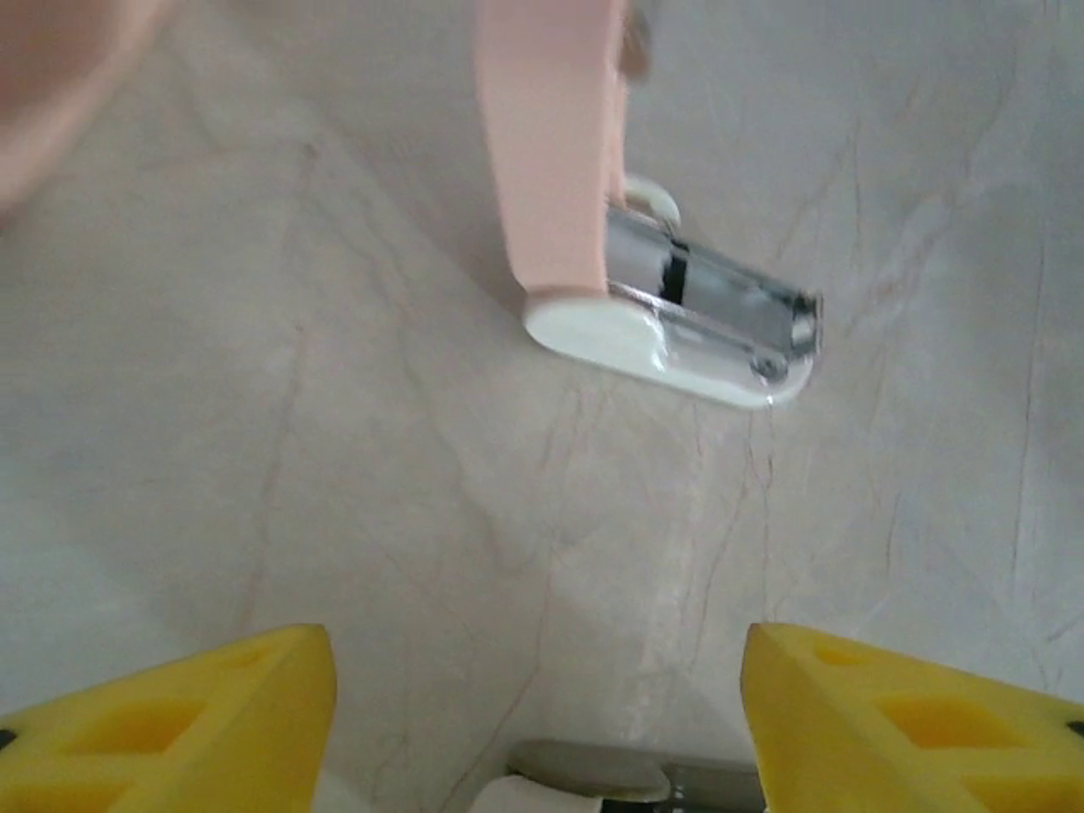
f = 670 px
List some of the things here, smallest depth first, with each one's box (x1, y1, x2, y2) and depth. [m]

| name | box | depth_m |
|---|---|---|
| pink plastic object | [476, 0, 627, 295] | 0.071 |
| pink and white stapler | [476, 0, 821, 408] | 0.118 |

